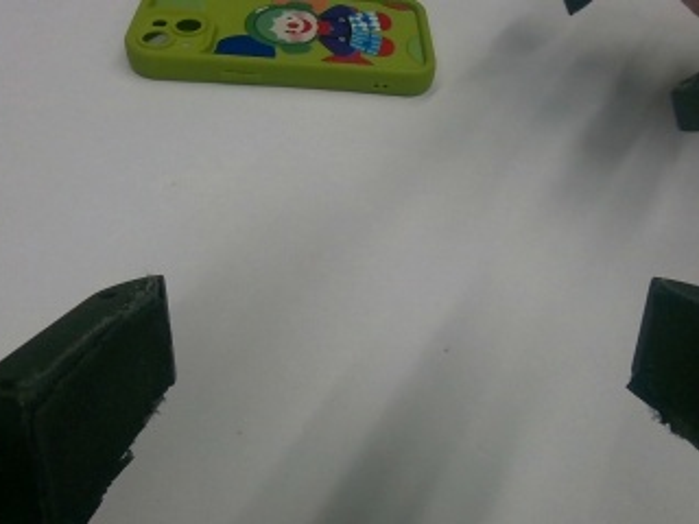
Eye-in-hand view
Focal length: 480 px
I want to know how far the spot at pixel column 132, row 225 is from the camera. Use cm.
Roughly 18.0 centimetres
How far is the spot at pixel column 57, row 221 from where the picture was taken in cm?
Roughly 17.8 centimetres
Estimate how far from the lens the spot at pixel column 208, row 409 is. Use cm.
Roughly 14.5 centimetres
